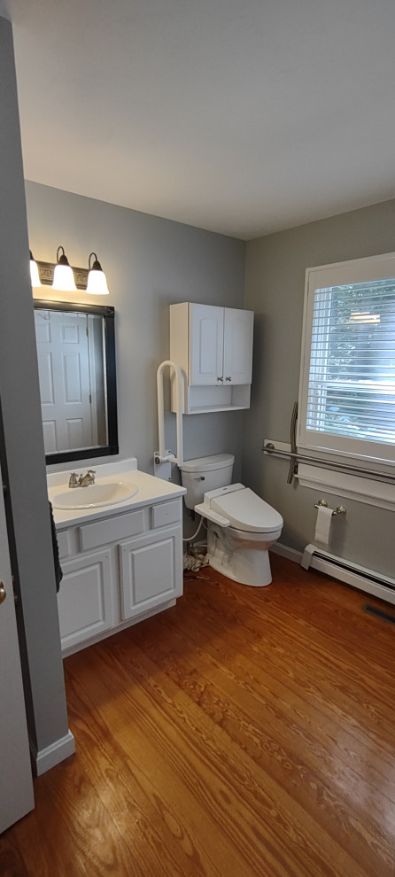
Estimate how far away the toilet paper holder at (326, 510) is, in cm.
259.2
